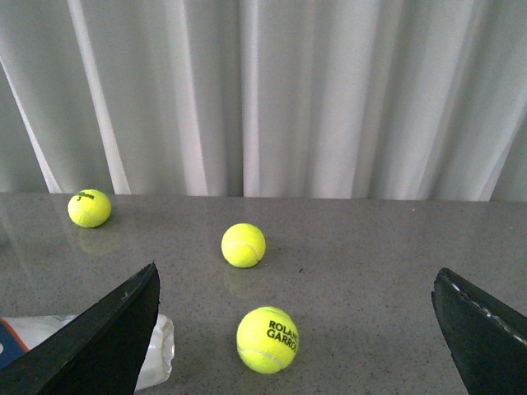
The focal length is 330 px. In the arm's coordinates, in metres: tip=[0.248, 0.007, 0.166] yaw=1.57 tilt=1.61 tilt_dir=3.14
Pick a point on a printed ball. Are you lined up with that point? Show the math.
Printed ball: pixel (268, 338)
Going straight down, the gripper lands: below the picture
Gap right in the picture ≈ -0.010 m
Gap up in the picture ≈ 0.149 m
Picture right, in the arm's axes = (cos(yaw), sin(yaw)) = (cos(1.57), sin(1.57)) = (0.001, 1.000)
Picture up, in the arm's axes = (-sin(yaw), cos(yaw)) = (-1.000, 0.001)
Move = gap right · picture right + gap up · picture up = -0.010 · (0.001, 1.000) + 0.149 · (-1.000, 0.001) = (-0.149, -0.010) m
New position = tip + move = (0.248, 0.007) + (-0.149, -0.010) = (0.099, -0.003) m
Distance to move = √((-0.149)² + (-0.010)²) = 0.149 m
Lined up (within 0.02 m)? 0.149 ≥ 0.02, so no
